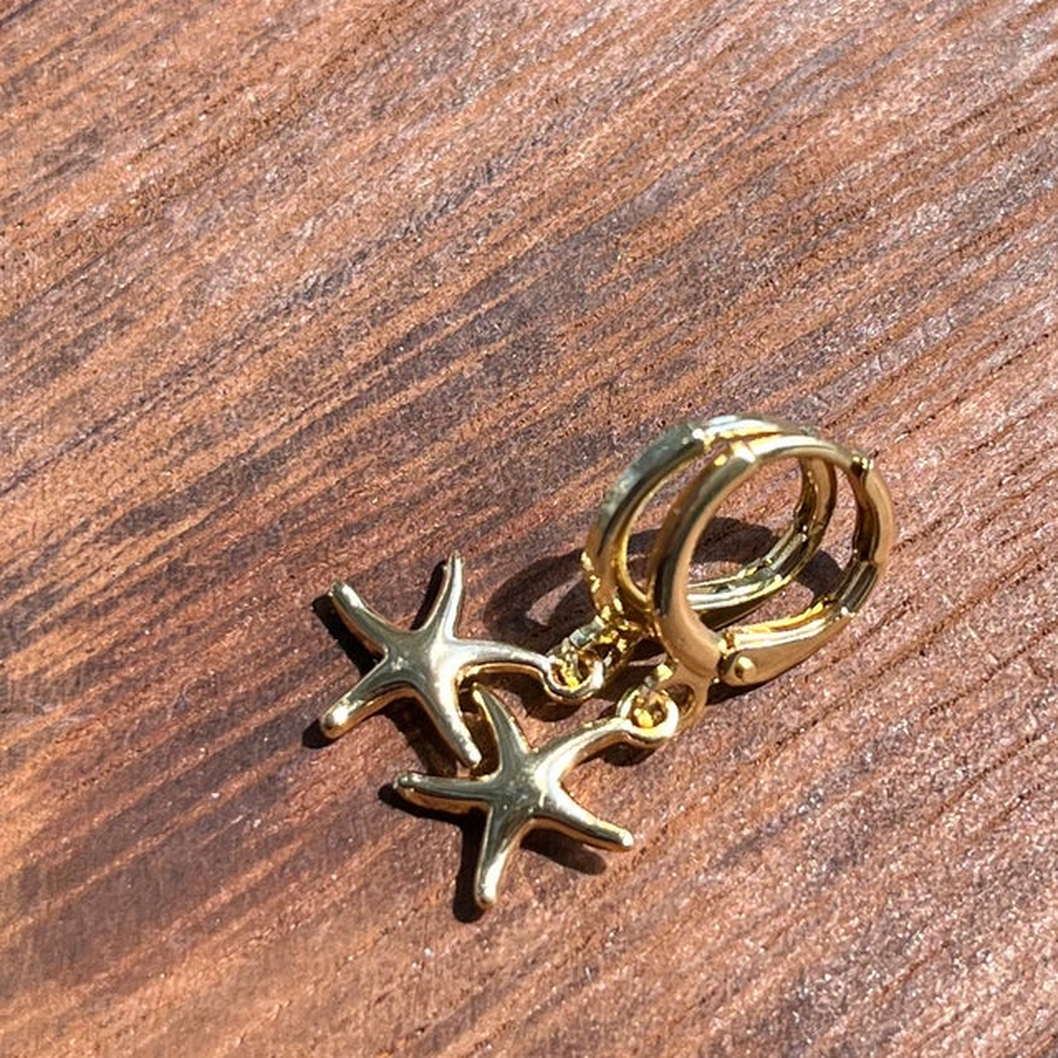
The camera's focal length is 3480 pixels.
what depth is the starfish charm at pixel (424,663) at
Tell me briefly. Roughly 18 centimeters.
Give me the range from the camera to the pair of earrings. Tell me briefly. 19 centimeters from the camera.
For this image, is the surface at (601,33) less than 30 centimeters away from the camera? yes
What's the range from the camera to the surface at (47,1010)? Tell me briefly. It's about 18 centimeters away.
